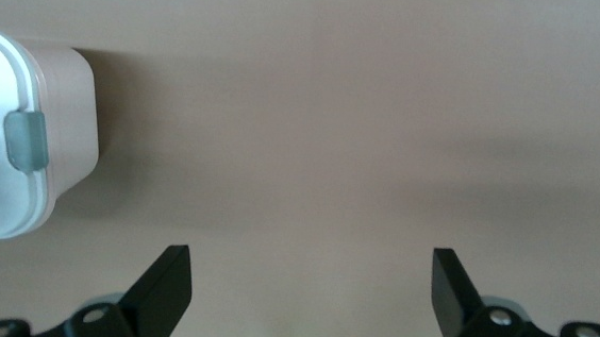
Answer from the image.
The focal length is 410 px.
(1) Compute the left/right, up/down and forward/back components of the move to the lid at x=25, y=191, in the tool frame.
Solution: Left: 30.4 centimetres, down: 5.1 centimetres, forward: 24.1 centimetres.
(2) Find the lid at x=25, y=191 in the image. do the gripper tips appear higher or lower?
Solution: Lower.
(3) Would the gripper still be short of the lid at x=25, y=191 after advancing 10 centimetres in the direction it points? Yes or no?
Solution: Yes.
